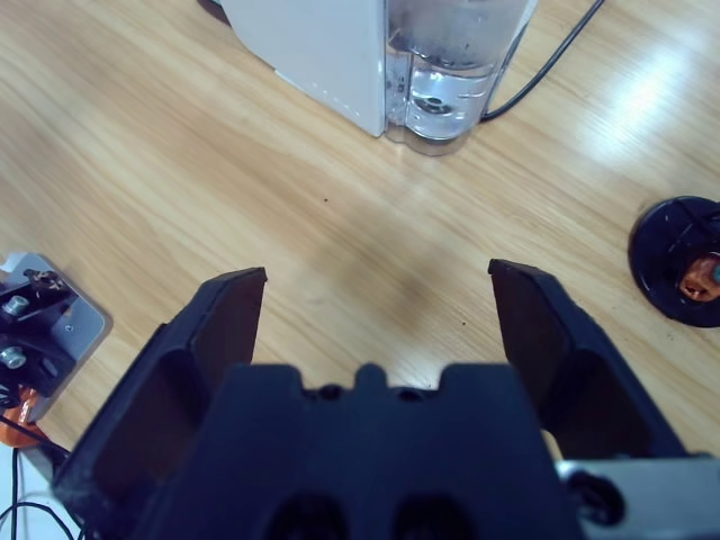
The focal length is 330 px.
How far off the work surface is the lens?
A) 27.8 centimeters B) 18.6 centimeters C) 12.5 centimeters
A
